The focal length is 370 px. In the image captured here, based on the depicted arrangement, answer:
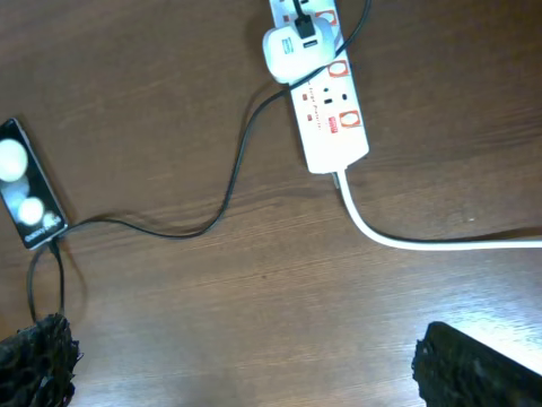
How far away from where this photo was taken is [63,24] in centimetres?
45.5

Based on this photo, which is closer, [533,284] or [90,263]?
[533,284]

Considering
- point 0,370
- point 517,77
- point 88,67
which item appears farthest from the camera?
point 88,67

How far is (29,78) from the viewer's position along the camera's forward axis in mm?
464

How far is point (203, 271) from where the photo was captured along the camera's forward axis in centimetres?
43.9

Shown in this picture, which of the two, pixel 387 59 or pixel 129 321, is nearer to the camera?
pixel 387 59

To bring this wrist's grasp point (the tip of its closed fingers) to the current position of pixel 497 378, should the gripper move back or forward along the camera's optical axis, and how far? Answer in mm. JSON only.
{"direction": "back", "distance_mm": 25}

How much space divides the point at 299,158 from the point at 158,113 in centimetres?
18.1

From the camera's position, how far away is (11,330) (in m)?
0.478

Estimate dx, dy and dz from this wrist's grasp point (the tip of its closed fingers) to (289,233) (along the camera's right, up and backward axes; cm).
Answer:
(2.6, 0.0, -33.0)

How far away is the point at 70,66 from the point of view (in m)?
0.456

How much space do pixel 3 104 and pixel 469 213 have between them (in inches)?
23.33

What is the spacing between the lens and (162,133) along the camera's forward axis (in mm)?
441

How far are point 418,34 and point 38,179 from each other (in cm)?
48.6

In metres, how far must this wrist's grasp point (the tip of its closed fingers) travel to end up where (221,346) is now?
0.376

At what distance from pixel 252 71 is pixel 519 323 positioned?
39.8cm

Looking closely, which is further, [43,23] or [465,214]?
[43,23]

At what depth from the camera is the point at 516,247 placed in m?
0.391

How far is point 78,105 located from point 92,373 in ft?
1.144

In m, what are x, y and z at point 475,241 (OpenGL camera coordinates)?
(0.216, -0.040, -0.398)

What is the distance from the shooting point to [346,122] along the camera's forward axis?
15.27 inches

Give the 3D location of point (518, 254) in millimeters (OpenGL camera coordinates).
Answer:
(257, -53, -394)

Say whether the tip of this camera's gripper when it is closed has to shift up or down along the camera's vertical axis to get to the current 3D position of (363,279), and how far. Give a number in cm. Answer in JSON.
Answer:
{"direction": "down", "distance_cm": 5.0}

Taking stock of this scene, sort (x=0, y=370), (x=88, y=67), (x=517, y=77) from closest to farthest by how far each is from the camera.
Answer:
(x=0, y=370) → (x=517, y=77) → (x=88, y=67)

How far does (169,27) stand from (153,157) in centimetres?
15.9

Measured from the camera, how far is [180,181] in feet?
1.442

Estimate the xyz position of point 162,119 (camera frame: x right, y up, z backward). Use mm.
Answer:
(-134, 103, -441)
